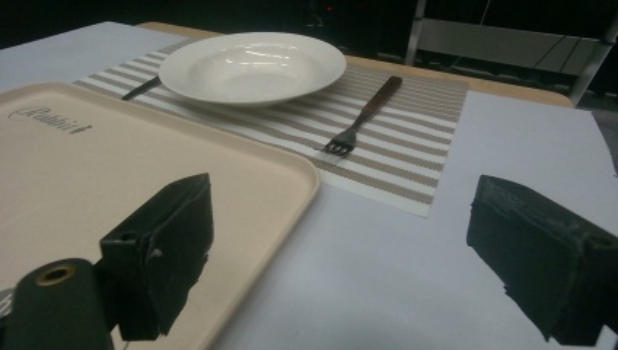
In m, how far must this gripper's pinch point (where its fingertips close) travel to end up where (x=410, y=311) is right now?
0.106

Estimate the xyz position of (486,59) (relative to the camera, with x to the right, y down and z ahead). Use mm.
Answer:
(844, -550, 1496)

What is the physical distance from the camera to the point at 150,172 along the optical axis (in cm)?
26.3

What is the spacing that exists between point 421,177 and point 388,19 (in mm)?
1926

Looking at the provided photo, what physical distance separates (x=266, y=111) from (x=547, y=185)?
26.9 centimetres

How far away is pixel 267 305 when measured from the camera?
17.9 cm

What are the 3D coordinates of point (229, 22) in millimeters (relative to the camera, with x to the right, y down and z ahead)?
(-379, -730, 1514)

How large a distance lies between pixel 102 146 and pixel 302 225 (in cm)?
20.7

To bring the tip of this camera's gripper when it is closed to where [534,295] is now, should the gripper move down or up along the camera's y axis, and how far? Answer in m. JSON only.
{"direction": "down", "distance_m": 0.021}

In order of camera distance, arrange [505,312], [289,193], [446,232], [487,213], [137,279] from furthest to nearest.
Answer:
1. [289,193]
2. [446,232]
3. [505,312]
4. [487,213]
5. [137,279]

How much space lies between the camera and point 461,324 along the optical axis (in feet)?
0.558

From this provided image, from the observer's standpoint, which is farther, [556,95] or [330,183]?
[556,95]

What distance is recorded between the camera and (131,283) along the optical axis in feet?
0.203

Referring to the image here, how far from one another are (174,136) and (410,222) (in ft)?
0.747

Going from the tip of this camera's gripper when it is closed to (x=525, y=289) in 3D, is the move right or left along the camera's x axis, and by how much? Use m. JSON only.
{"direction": "right", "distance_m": 0.042}

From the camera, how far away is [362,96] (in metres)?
0.378

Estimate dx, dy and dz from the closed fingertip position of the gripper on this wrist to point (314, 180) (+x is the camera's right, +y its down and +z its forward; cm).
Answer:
(-0.5, -0.2, 13.2)

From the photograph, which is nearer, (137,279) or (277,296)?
(137,279)

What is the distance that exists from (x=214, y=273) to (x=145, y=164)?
5.33 inches

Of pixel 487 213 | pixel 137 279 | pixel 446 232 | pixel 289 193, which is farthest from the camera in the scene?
pixel 289 193

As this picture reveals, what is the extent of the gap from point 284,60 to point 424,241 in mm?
307

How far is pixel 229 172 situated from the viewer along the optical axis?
10.36 inches

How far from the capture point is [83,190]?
24.7 centimetres

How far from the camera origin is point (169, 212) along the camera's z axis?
0.070 meters

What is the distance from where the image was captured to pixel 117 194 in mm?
243

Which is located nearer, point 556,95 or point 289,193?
point 289,193

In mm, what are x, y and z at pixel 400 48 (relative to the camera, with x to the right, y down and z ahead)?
(598, -821, 2061)
